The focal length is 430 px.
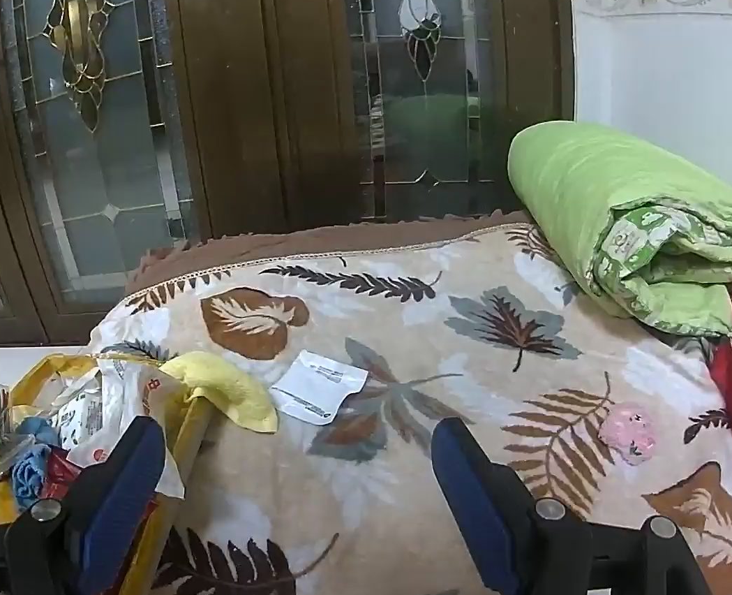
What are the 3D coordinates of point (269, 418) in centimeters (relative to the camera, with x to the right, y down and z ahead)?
(-7.6, 9.8, 33.2)

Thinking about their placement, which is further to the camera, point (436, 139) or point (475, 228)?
point (436, 139)

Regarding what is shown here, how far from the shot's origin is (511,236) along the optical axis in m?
0.628

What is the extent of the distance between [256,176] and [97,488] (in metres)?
0.993

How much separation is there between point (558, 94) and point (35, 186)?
144.3 centimetres

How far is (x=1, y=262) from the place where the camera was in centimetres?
99.9

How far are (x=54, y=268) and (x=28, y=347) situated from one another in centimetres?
34.8

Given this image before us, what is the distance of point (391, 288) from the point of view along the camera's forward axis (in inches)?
21.19

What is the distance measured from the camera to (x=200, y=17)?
2.563 feet

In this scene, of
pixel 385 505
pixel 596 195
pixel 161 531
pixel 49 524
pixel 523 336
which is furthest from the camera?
pixel 523 336

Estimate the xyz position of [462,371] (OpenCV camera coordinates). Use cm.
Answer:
(9.4, 7.0, 40.4)

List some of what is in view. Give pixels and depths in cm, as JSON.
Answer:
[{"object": "rolled green quilt", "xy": [645, 226], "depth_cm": 34.9}, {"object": "yellow cloth", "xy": [227, 387], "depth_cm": 32.3}, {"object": "white sachet", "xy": [321, 387], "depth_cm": 36.9}, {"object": "leaf-print blanket", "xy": [373, 533], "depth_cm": 25.9}]

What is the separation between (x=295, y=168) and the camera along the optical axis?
0.990m

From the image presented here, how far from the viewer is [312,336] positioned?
0.437 metres

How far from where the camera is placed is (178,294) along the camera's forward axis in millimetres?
520

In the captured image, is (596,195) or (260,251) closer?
(596,195)

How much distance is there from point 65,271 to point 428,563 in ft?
4.150

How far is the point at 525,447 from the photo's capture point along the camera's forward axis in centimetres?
32.0
